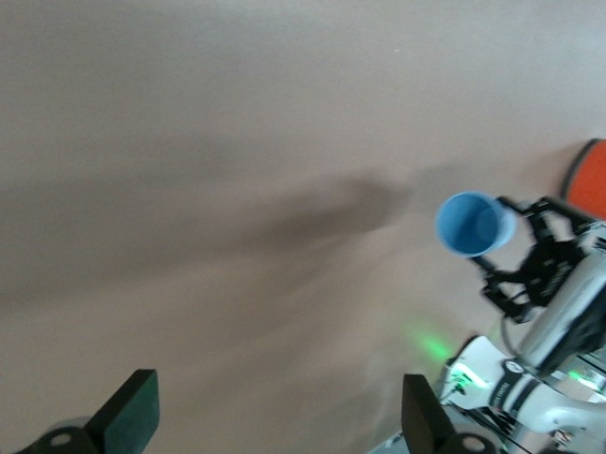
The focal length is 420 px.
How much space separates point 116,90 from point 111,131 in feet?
0.106

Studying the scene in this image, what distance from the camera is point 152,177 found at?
0.376 metres

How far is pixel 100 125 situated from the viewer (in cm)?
33.2

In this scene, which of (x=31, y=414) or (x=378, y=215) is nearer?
(x=31, y=414)

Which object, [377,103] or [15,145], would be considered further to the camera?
[377,103]

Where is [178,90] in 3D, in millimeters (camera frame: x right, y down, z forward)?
(-106, -116, 358)

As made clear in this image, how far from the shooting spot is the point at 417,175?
62.0cm

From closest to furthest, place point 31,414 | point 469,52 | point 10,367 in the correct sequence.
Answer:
point 10,367 → point 31,414 → point 469,52

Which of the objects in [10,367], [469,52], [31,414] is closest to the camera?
[10,367]

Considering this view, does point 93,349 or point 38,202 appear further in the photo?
point 93,349

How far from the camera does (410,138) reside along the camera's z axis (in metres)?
0.576

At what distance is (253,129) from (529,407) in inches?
36.26

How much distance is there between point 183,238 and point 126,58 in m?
0.173

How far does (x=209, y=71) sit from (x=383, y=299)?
0.484m

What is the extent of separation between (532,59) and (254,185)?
54.1 cm

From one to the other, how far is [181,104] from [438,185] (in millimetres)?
443

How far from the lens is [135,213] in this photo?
379 millimetres

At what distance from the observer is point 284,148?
453 millimetres

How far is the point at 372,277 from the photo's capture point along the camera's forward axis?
2.167ft

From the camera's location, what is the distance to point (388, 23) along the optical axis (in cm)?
46.9

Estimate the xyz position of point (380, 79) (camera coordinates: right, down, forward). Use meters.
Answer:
(0.091, -0.174, 0.495)

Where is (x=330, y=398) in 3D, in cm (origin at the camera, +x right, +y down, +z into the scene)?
(5.1, 31.1, 74.2)

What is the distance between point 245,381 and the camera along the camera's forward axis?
573 millimetres
